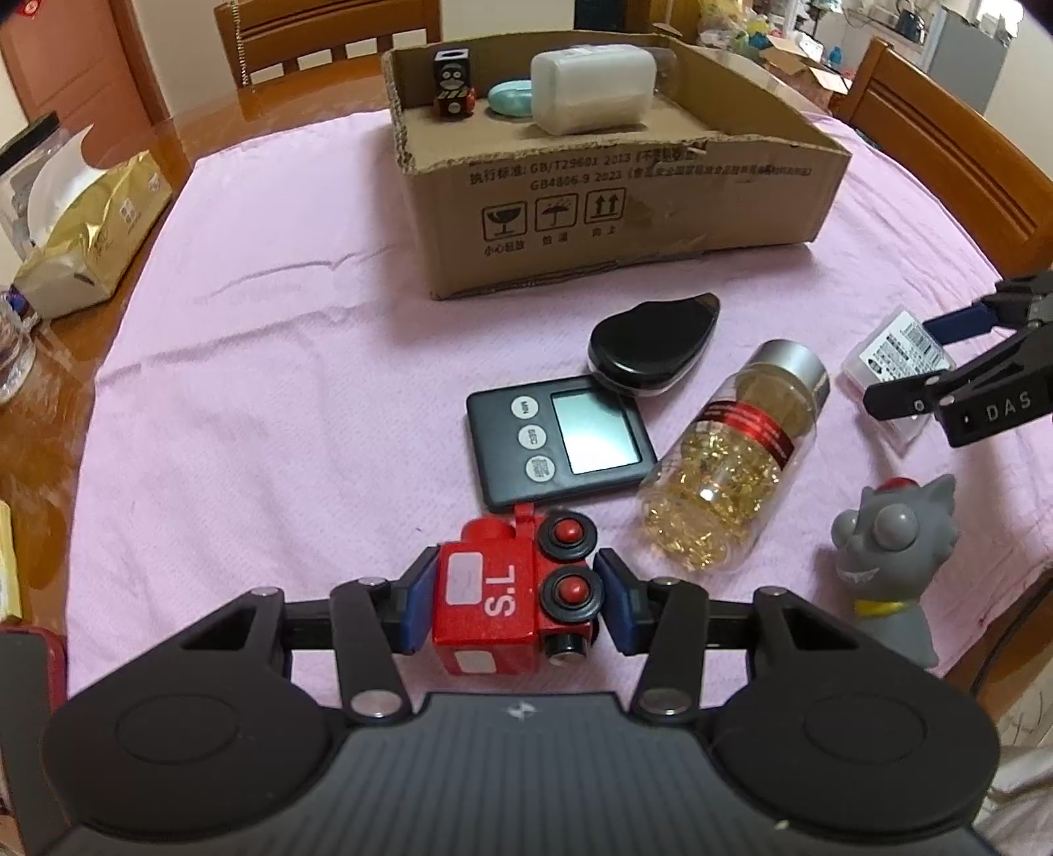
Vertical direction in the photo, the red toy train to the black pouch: up.
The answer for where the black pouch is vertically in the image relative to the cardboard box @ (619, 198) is down.
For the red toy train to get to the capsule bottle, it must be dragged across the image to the right.
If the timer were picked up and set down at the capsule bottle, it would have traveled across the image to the right.
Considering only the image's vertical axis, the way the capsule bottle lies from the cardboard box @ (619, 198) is down.
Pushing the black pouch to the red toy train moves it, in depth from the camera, closer
